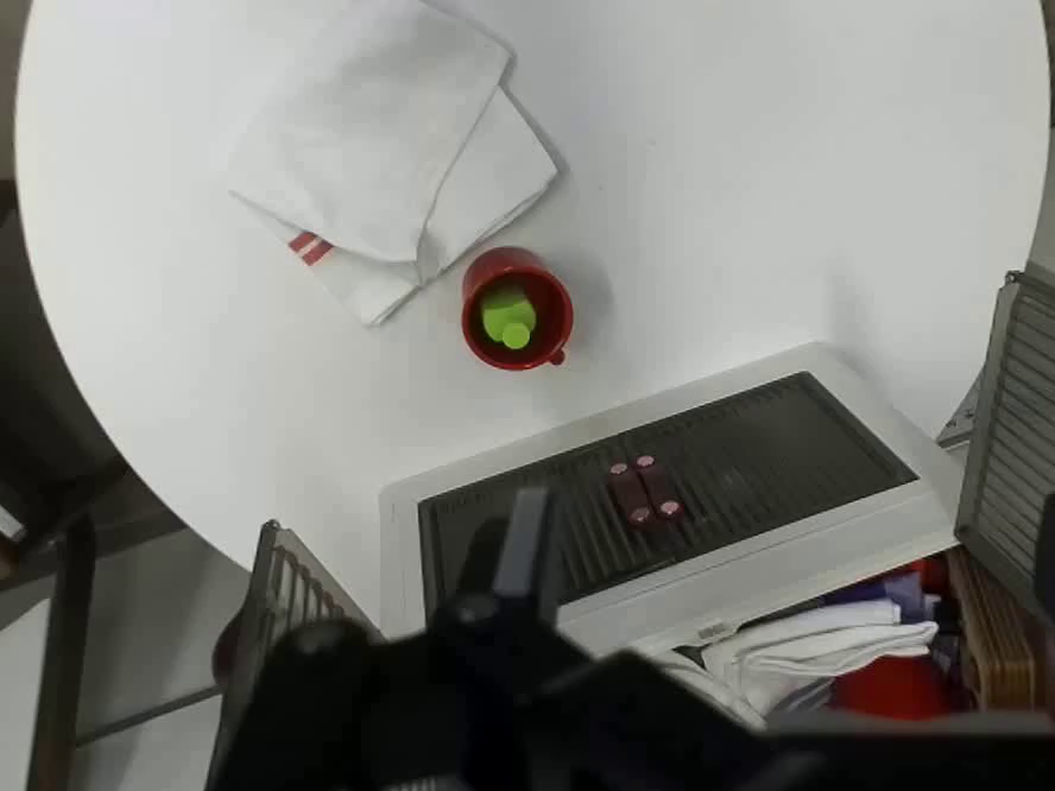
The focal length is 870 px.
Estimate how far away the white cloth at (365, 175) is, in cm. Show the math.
Physical size ~ 23.1 cm
Edges: (292, 249), (498, 45)
Size in the image = sqrt((498 - 292)**2 + (249 - 45)**2) = 290 px
Distance from the camera = focal length * physical size / size in the image = 870 * 23.1 / 290 = 69.3 cm
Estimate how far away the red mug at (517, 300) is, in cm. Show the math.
Physical size ~ 10.4 cm
Edges: (517, 247), (517, 369)
Size in the image = 369 - 247 = 122 px
Distance from the camera = focal length * physical size / size in the image = 870 * 10.4 / 122 = 74.2 cm
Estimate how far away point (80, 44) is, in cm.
62.4
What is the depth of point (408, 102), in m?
0.684
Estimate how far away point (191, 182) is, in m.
0.679
